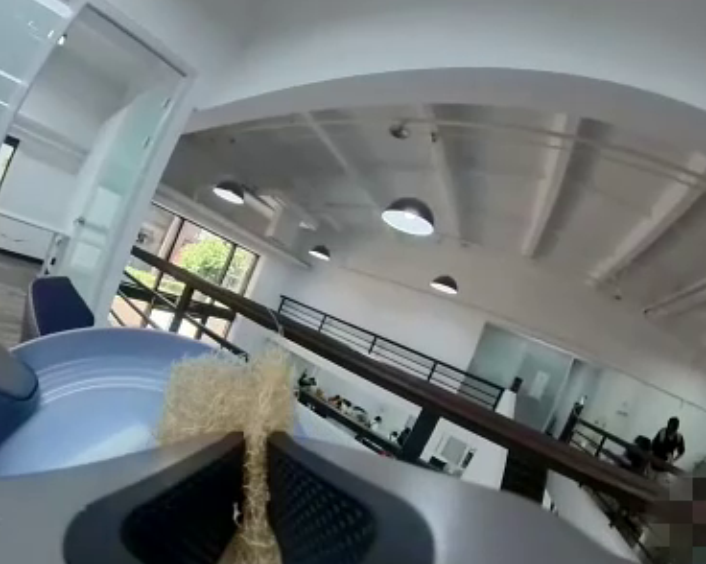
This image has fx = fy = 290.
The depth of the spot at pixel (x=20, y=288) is 1.85 m.
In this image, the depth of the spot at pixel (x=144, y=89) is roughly 1.54 m.
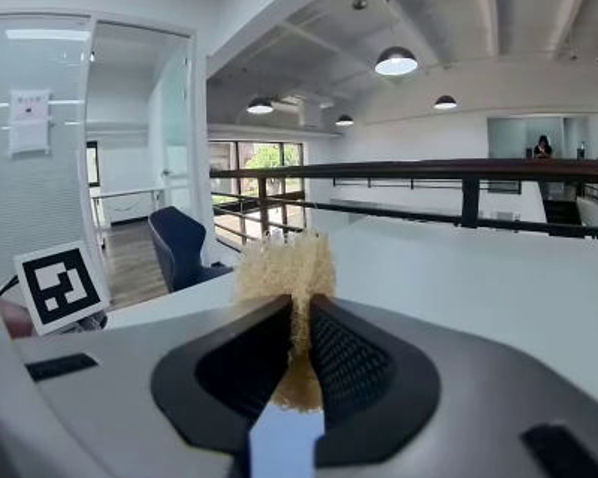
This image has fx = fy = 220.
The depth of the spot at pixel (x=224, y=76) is 4.30 m.
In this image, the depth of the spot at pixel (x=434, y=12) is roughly 2.31 m.
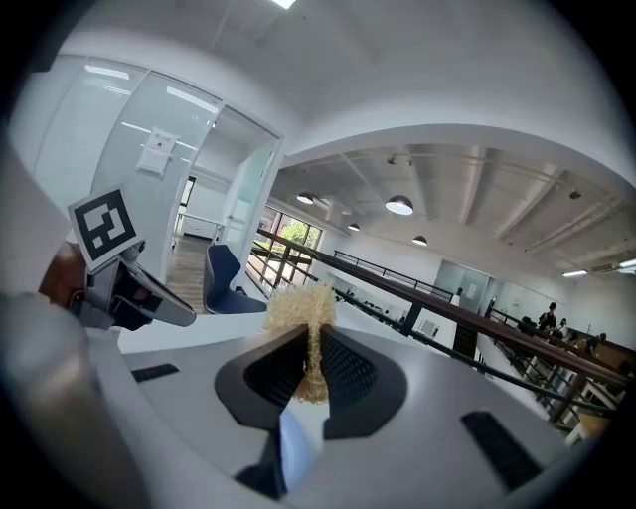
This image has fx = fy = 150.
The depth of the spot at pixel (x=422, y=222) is 5.40 m.
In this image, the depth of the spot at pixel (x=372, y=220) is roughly 6.75 m.
